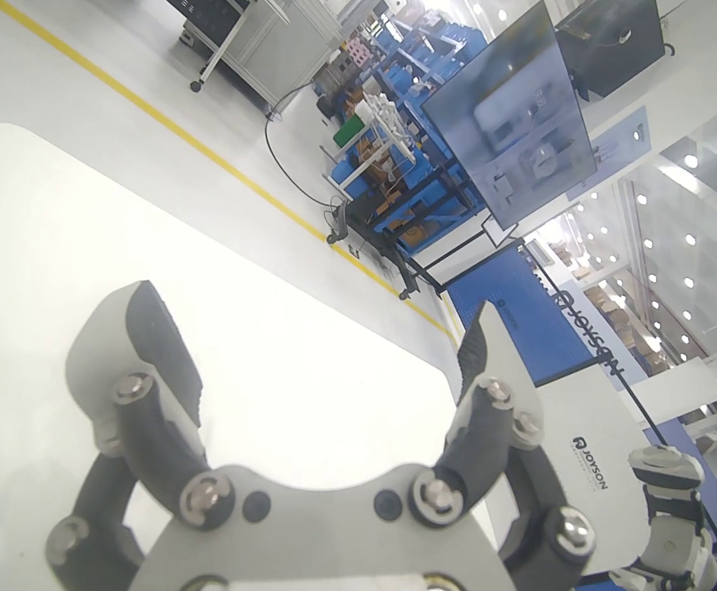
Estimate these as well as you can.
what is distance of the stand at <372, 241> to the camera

It's roughly 2.836 meters from the lens.

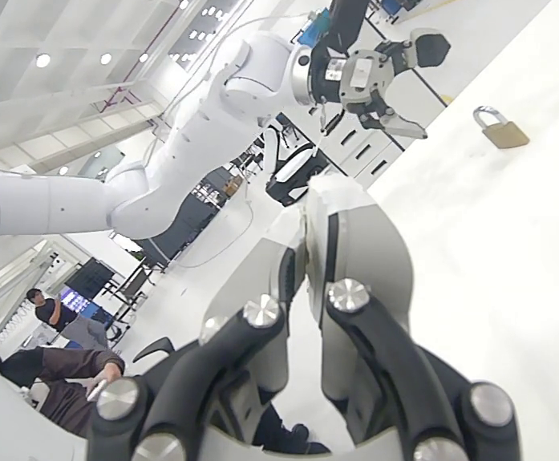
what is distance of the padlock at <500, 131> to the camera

It's roughly 0.424 meters from the lens.

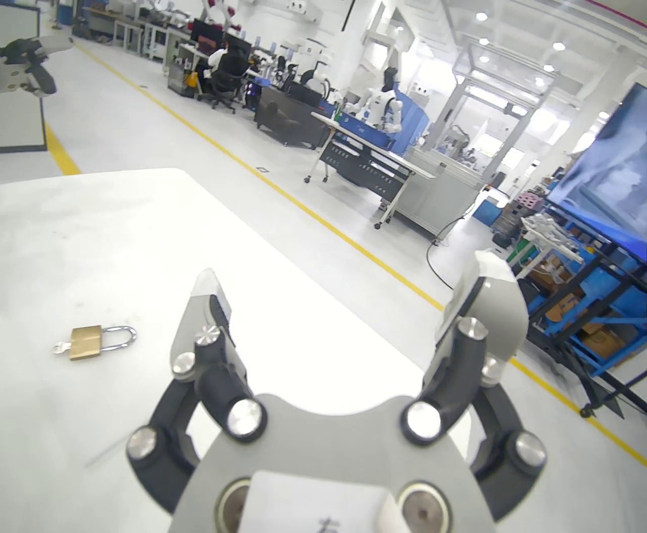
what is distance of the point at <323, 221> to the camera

It's roughly 2.500 meters from the lens.

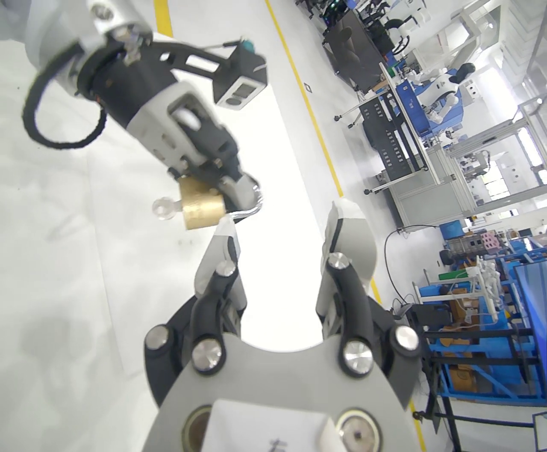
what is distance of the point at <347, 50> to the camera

It's roughly 3.632 meters from the lens.

